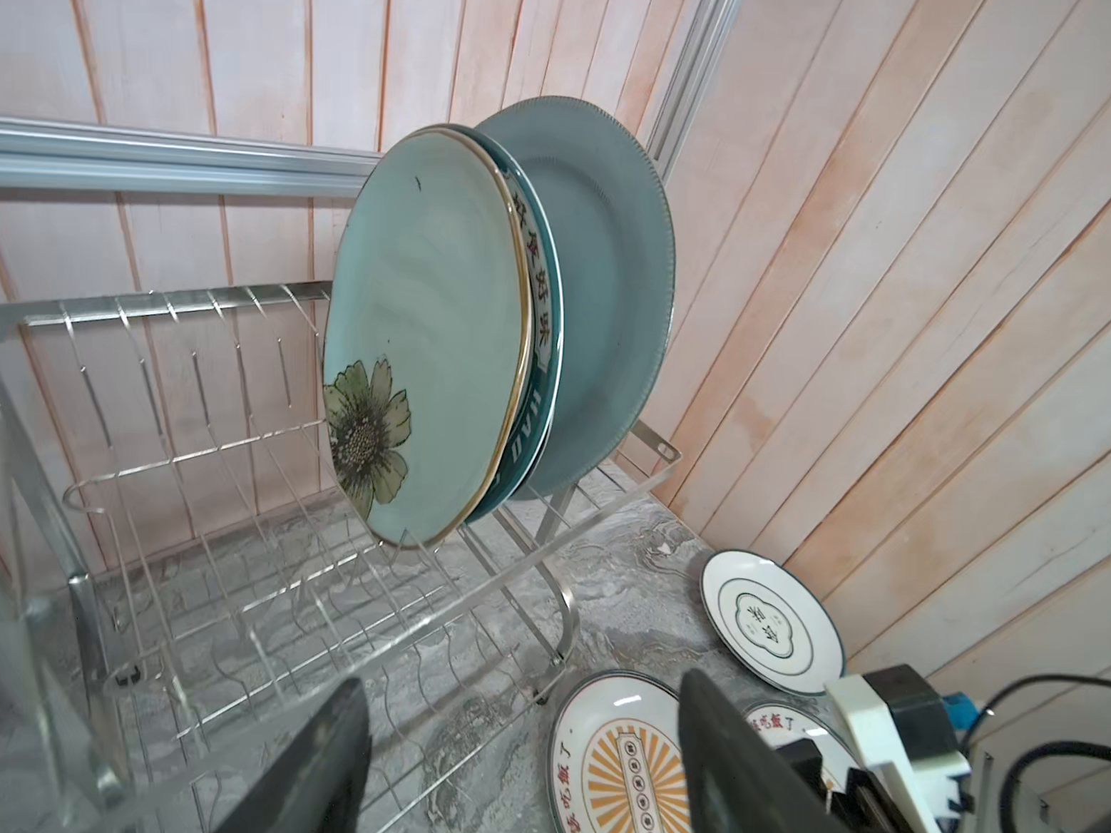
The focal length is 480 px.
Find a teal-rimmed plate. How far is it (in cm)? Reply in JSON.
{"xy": [529, 433], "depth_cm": 21.7}
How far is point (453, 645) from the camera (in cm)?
52.3
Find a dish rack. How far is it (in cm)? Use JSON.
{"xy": [224, 626], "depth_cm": 47.6}
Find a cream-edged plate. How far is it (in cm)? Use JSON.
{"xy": [771, 620], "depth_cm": 66.1}
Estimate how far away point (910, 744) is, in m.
0.239
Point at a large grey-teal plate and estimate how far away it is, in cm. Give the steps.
Position in the image: (595, 180)
Opposite edges: (567, 97), (604, 457)
Apparent size = sqrt((604 - 567)**2 + (457 - 97)**2) = 362 px
True size ~ 18.5 cm
Distance = focal length * true size / apparent size = 480 * 18.5 / 362 = 24.5 cm
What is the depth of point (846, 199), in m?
0.580
